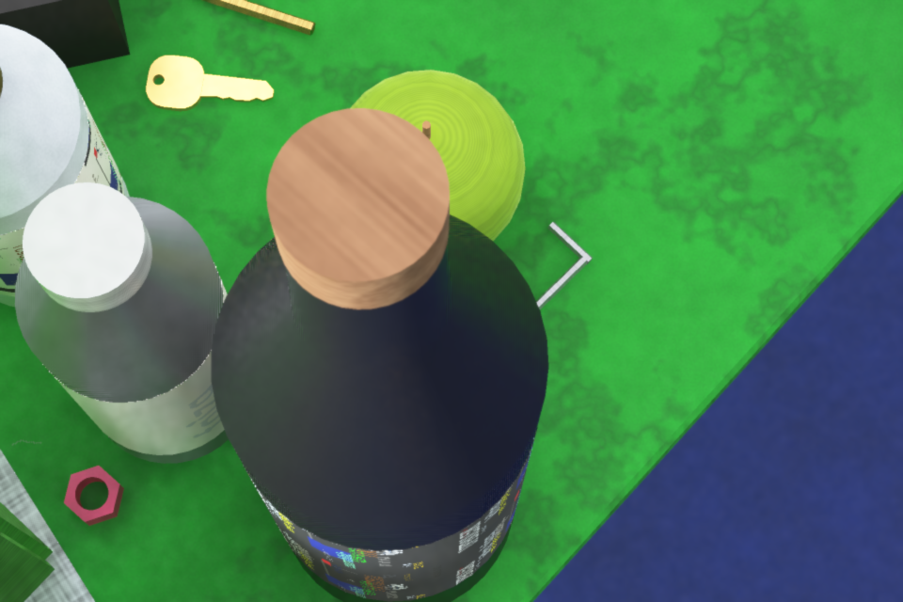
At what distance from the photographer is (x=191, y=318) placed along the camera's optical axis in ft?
1.587

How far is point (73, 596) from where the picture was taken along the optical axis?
578mm

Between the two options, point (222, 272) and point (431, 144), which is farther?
point (222, 272)

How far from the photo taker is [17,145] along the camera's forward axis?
506 millimetres

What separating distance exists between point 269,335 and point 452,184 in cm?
19.6

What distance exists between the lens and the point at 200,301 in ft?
1.596

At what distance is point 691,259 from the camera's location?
610 mm

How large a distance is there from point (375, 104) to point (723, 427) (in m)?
0.956

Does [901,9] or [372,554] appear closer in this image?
[372,554]

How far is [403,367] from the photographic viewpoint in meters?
0.353

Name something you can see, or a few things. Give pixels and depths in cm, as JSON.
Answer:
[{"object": "nut", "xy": [77, 488], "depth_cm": 58.1}, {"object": "bottle", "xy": [124, 317], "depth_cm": 46.6}]

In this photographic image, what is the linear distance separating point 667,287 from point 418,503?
0.234m

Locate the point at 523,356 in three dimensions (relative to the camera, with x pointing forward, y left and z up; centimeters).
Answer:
(39.4, -1.6, -1.2)

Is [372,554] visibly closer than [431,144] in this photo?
No

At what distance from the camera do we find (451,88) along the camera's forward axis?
0.569 metres

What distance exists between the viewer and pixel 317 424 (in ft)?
1.220

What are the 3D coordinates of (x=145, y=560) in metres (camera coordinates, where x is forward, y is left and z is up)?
(0.581, 0.098, -0.083)

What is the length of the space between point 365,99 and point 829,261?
0.544 feet
